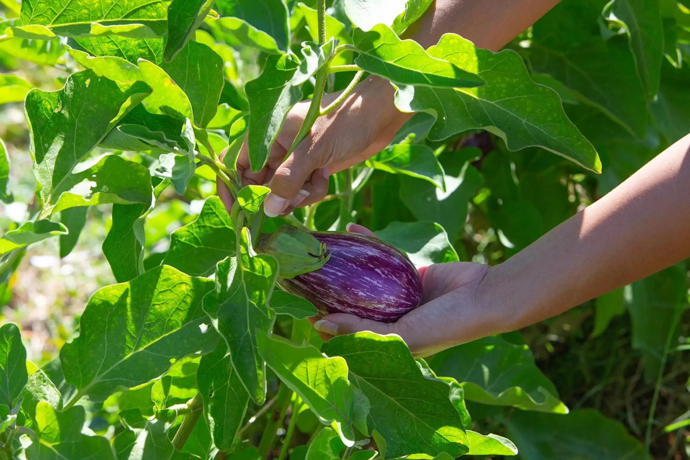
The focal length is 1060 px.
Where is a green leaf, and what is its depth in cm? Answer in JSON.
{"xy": [497, 104], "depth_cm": 82.4}
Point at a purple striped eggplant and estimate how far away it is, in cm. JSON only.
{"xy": [359, 279], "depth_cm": 93.6}
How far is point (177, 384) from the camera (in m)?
0.893
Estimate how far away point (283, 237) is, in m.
0.895
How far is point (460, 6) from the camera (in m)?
0.983
